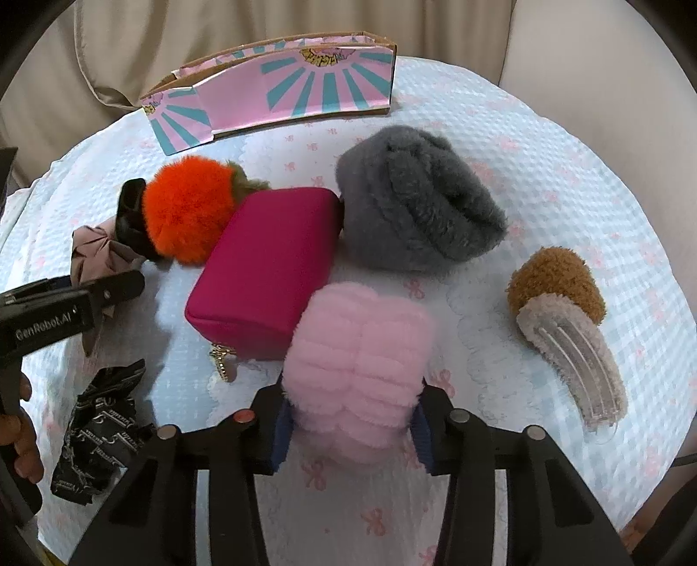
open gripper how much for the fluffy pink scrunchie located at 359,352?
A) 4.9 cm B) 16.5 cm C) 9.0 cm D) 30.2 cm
A) 4.9 cm
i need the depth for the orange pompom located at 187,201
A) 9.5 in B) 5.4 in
B) 5.4 in
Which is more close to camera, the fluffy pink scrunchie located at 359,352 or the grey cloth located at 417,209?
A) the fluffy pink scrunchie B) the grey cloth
A) the fluffy pink scrunchie
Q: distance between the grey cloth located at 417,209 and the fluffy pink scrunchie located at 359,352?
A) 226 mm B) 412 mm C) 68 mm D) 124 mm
C) 68 mm
